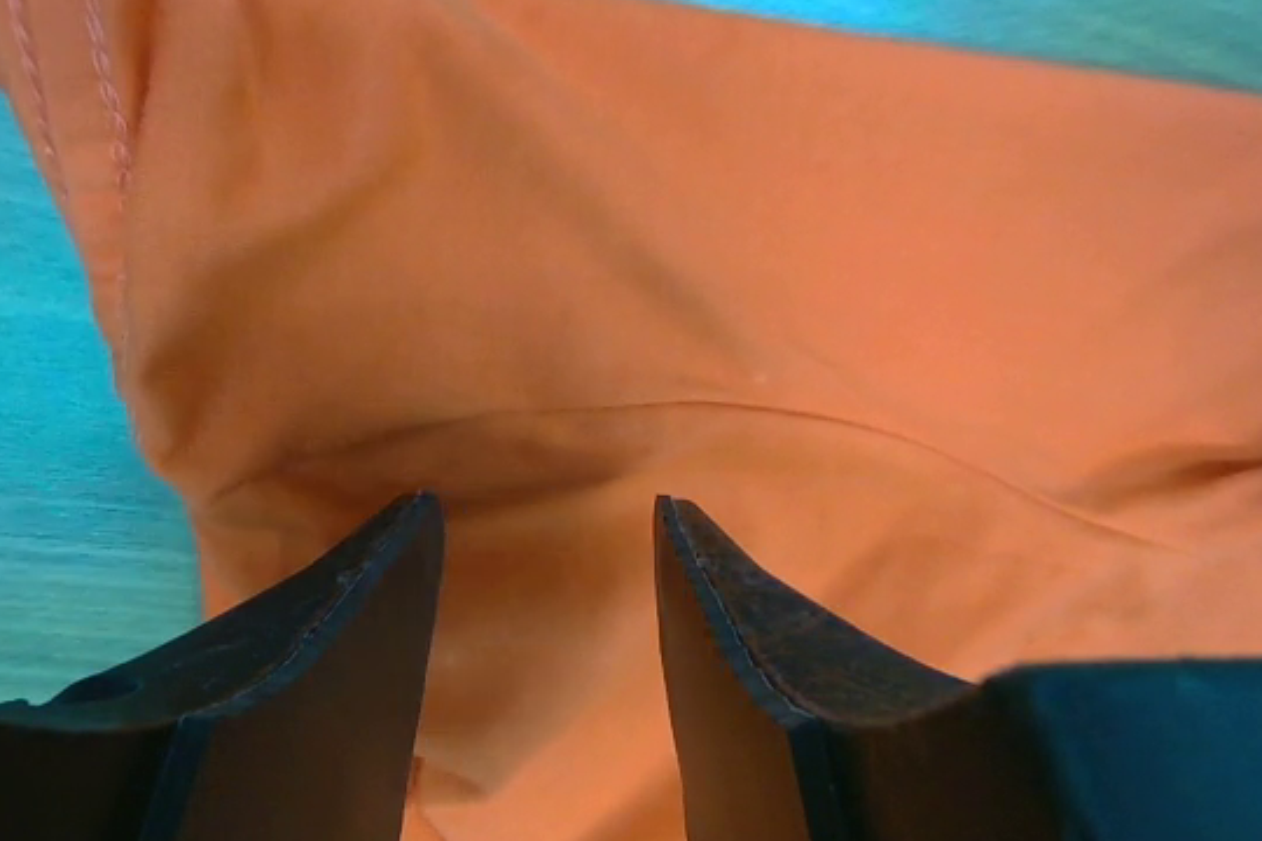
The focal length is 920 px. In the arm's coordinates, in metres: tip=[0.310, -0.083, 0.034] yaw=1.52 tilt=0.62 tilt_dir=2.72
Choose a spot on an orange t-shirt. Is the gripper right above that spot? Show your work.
Orange t-shirt: at (541, 251)
Going straight down, the gripper lands at: (523, 472)
Offset right in the image ≈ 0.003 m
Offset up in the image ≈ 0.040 m
Image right, in the arm's axes = (cos(yaw), sin(yaw)) = (cos(1.52), sin(1.52)) = (0.051, 0.999)
Image up, in the arm's axes = (-sin(yaw), cos(yaw)) = (-0.999, 0.051)
Move = offset right * image right + offset up * image up = 0.003 * (0.051, 0.999) + 0.040 * (-0.999, 0.051) = (-0.040, 0.005) m
Target = tip + move = (0.310, -0.083) + (-0.040, 0.005) = (0.270, -0.078) m
Length of the move = sqrt((-0.040)^2 + 0.005^2) = 0.040 m
Lined up (within 0.02 m)? 0.040 >= 0.02, so no
